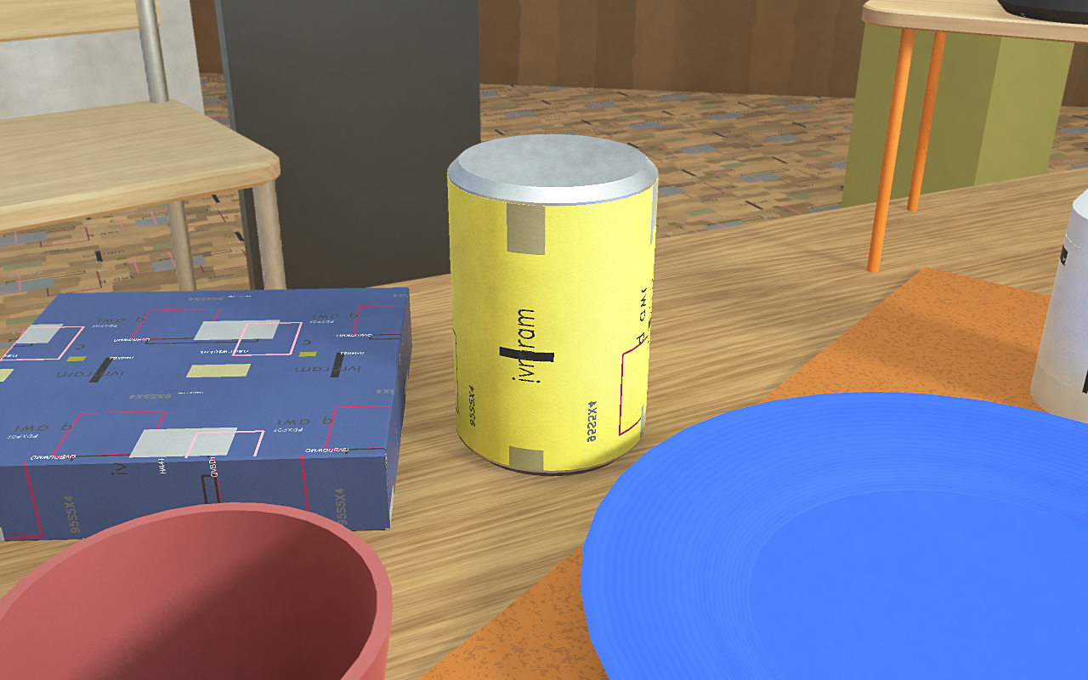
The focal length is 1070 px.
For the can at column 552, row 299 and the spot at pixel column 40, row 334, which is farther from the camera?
The spot at pixel column 40, row 334 is the farther one.

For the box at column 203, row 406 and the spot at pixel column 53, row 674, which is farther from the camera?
The box at column 203, row 406 is the farther one.

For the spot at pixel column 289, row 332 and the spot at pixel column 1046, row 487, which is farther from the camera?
The spot at pixel column 289, row 332 is the farther one.

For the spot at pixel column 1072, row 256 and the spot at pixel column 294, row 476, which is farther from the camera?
The spot at pixel column 1072, row 256 is the farther one.

